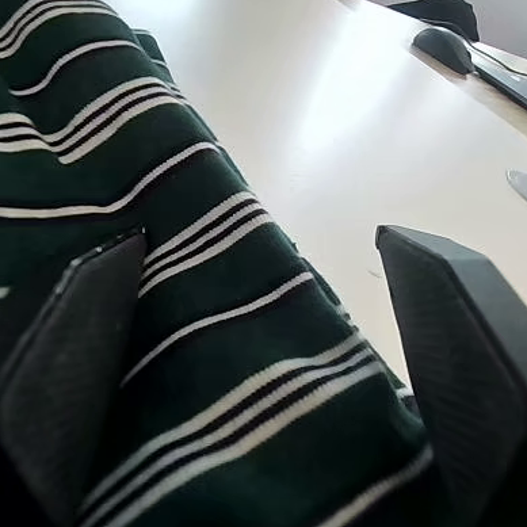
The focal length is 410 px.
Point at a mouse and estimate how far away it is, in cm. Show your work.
Position in the image: (434, 41)
Edges: (421, 31), (472, 63)
Size in pixels = √((472 - 421)² + (63 - 31)²) = 60 px
True size ≈ 8.9 cm
Depth = focal length × true size / size in pixels = 410 × 8.9 / 60 = 60.8 cm
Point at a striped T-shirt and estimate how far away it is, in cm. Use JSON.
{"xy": [0, 129], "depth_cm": 11.1}
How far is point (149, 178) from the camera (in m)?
0.112
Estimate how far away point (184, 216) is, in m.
0.106
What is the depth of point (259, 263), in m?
0.099
